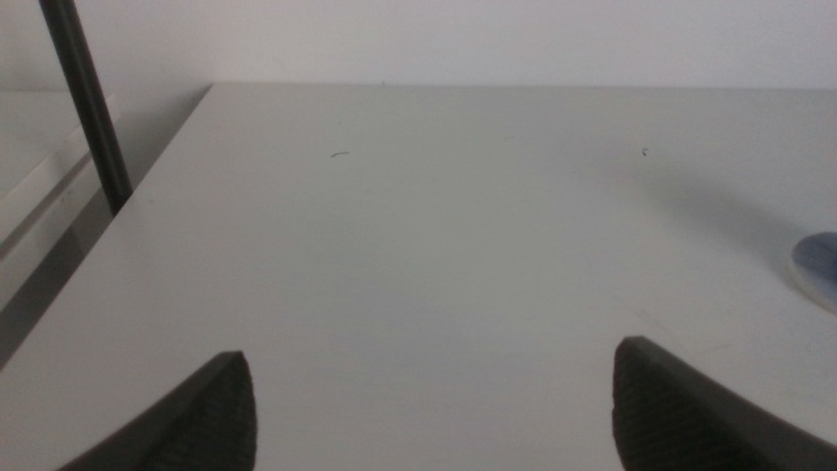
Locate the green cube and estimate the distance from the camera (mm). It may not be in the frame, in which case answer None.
None
